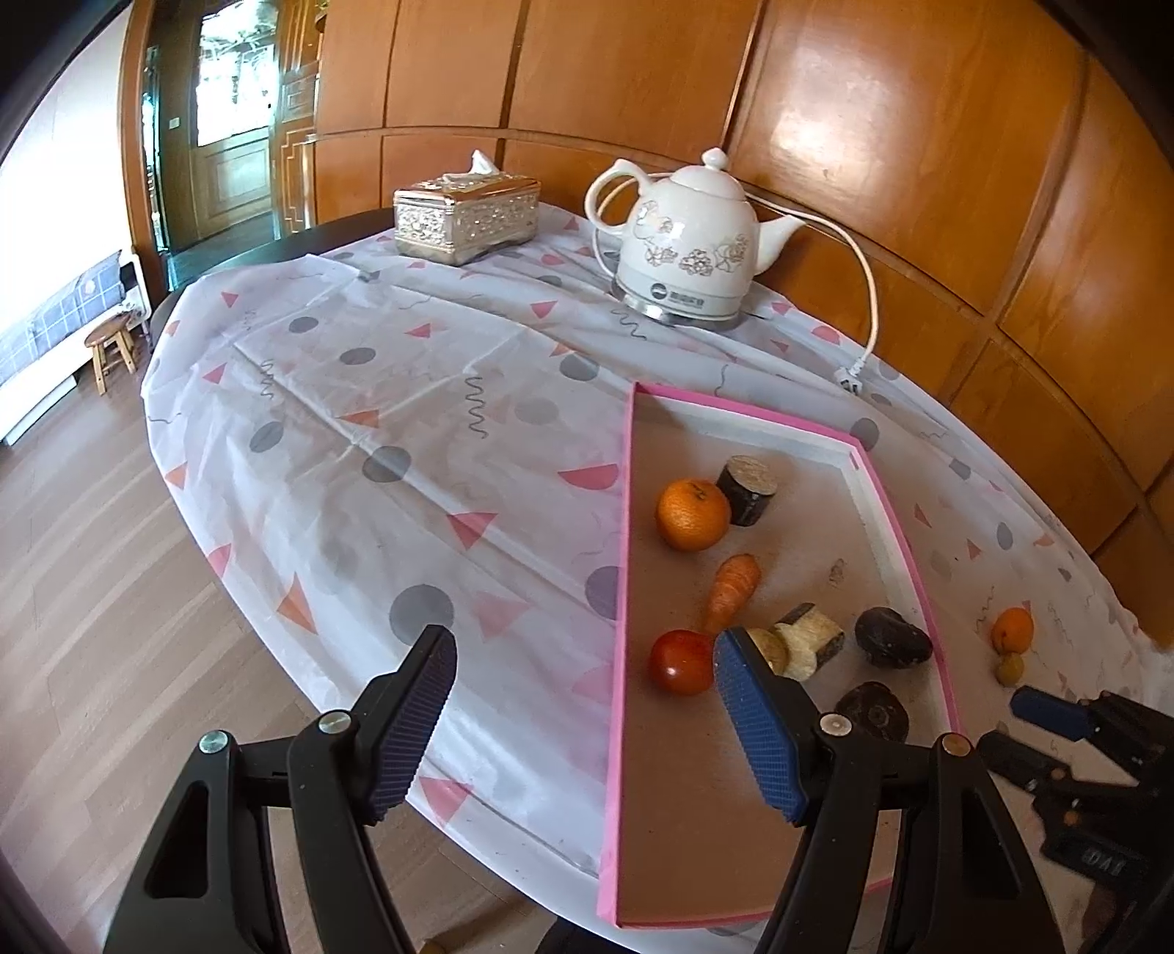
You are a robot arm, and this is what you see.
Prompt: In this picture, how far from the camera is the orange seen at (690, 508)?
Options: 27.4 in | 8.7 in | 48.6 in | 15.5 in
Response: 8.7 in

Prompt: What depth does the camera see the carrot seen at (735, 581) at?
Options: 13.8 in | 8.4 in | 22.9 in | 5.0 in
Response: 8.4 in

Prompt: Quick one: depth of the white teapot-shaped kettle seen at (695, 246)?
Options: 14.9 in | 22.8 in
Response: 14.9 in

Prompt: What does the orange seen at (690, 508) measure across?
Options: 1.5 in | 2.5 in
Response: 1.5 in

